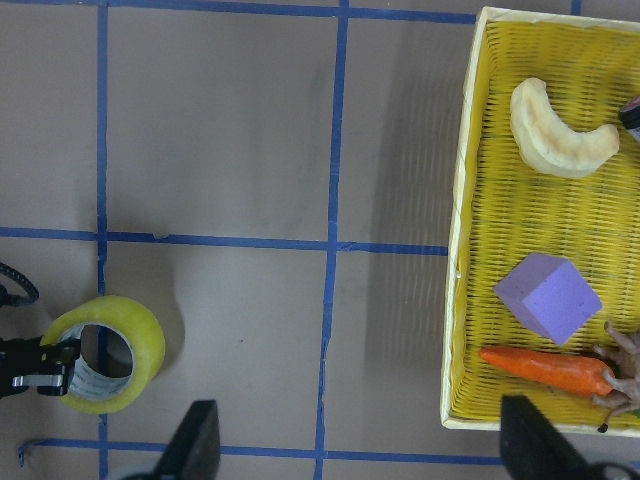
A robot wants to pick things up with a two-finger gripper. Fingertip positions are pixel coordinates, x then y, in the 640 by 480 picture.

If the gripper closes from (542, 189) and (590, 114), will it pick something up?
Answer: Yes

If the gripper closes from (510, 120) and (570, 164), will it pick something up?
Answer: No

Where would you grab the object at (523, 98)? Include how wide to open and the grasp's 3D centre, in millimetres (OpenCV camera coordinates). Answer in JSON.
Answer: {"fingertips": [[528, 180], [567, 114]], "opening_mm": 74, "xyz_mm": [225, -93, 461]}

